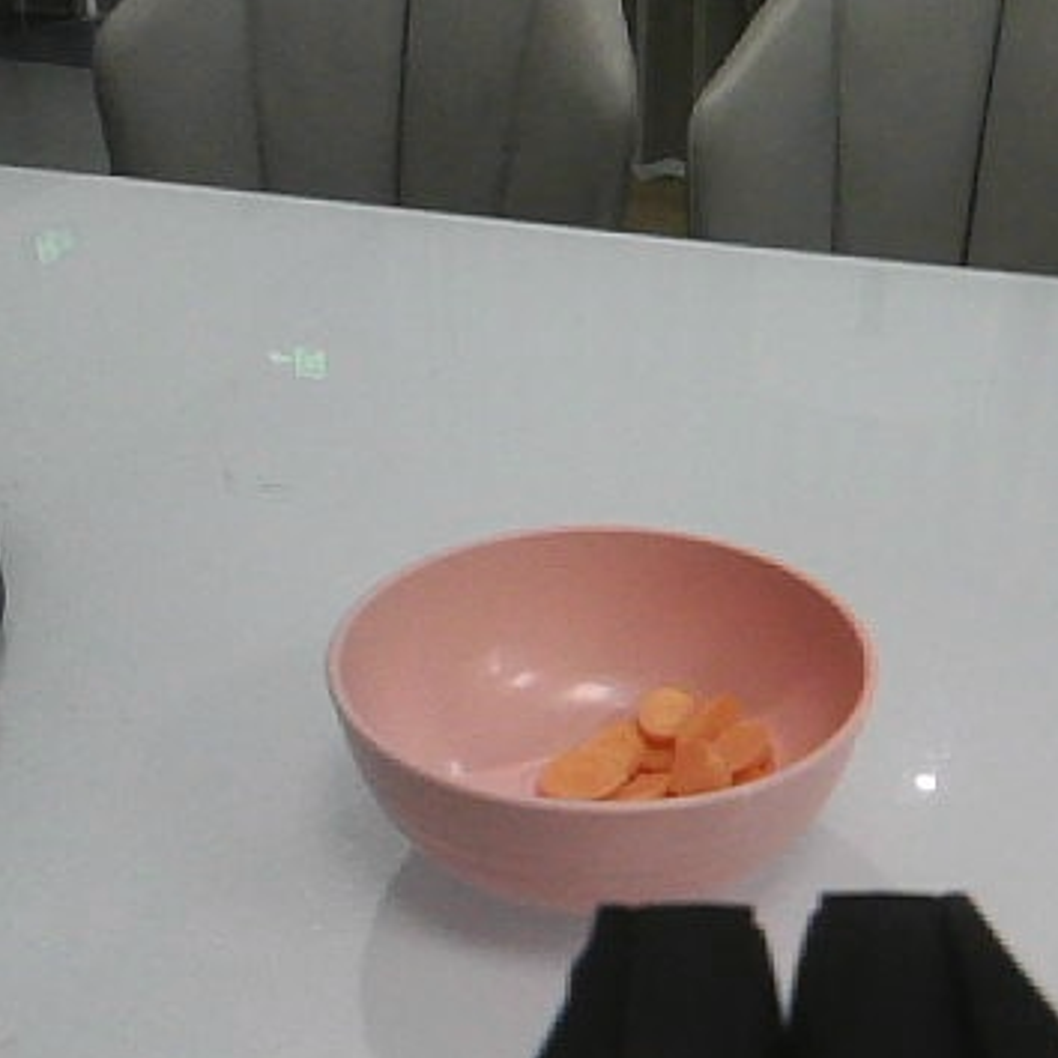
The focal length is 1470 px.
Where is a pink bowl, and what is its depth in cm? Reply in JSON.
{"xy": [503, 650], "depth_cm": 41.2}
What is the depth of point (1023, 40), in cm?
122.4
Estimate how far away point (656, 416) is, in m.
0.647
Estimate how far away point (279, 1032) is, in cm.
32.6
